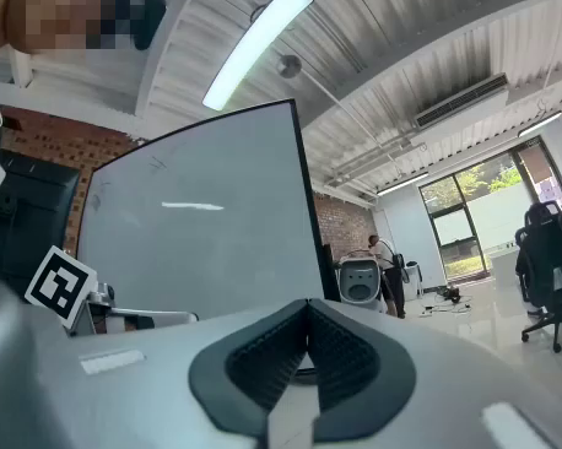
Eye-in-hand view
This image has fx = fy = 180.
- camera depth of point (280, 123): 0.57 meters
- camera range to point (176, 107): 1.59 meters
- est. distance the whiteboard seen at (204, 221) to point (220, 200): 0.08 meters
- depth to point (410, 216): 3.25 meters
- the whiteboard seen at (204, 221) distance to camera: 0.56 meters
- 3D dist point (280, 123) to point (158, 125): 1.92 meters
- depth at point (158, 125): 1.74 meters
